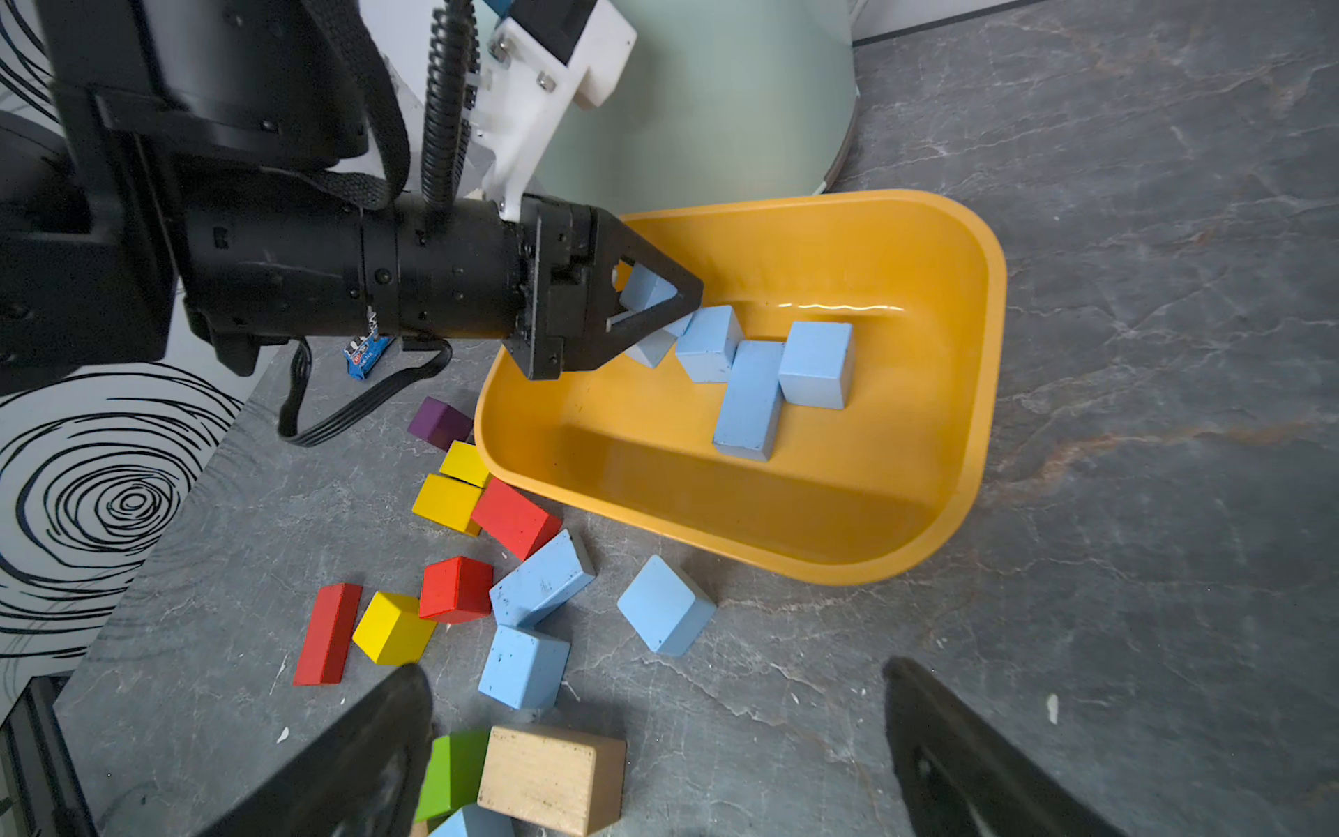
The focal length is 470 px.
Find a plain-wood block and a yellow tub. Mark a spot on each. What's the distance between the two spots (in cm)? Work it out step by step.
Plain-wood block: pixel (551, 782), depth ≈ 20.3 cm
Yellow tub: pixel (862, 495), depth ≈ 22.0 cm
Difference in the image plane ≈ 18.2 cm
Depth difference = 22.0 - 20.3 = 1.7 cm
Distance = √(difference in the image plane² + depth difference²) = √(18.2² + 1.7²) = 18.3 cm
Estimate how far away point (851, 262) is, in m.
0.241
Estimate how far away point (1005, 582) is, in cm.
18.7
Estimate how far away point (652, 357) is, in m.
0.296
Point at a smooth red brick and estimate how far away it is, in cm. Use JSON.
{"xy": [323, 658], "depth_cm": 31.3}
